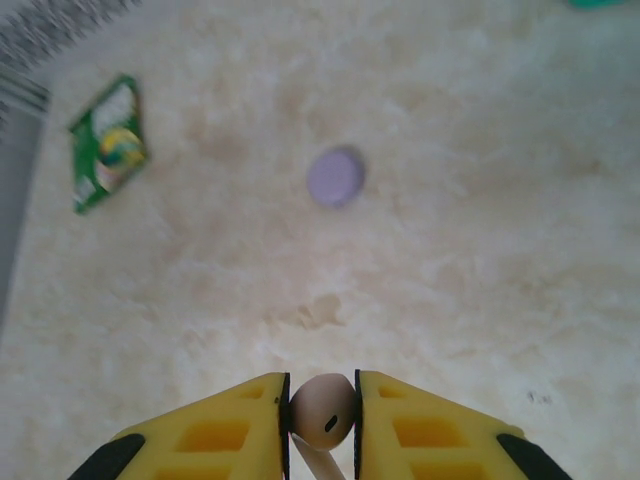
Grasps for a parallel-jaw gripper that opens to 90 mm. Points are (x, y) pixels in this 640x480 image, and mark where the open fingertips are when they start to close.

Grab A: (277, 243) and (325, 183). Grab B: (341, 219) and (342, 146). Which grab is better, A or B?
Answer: B

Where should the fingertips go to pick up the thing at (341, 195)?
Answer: [[313, 212], [365, 151]]

